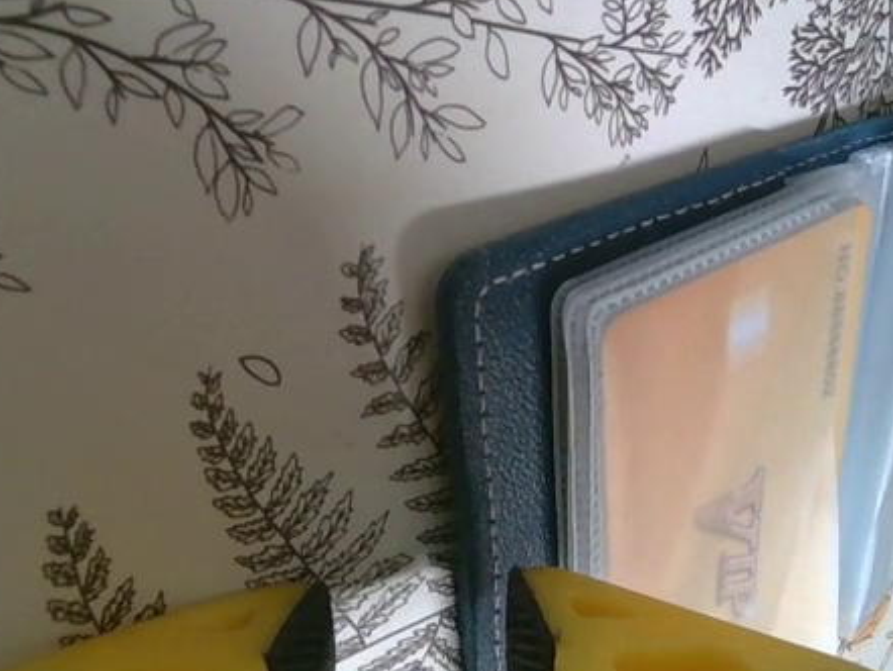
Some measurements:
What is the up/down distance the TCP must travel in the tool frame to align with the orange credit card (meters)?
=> up by 0.019 m
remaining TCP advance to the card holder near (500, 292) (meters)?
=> 0.010 m
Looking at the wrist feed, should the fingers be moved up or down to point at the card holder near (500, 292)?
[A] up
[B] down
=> A
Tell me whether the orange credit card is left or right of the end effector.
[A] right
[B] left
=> A
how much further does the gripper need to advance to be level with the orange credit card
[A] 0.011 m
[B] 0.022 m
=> B
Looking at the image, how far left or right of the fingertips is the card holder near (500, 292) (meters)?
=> right by 0.010 m
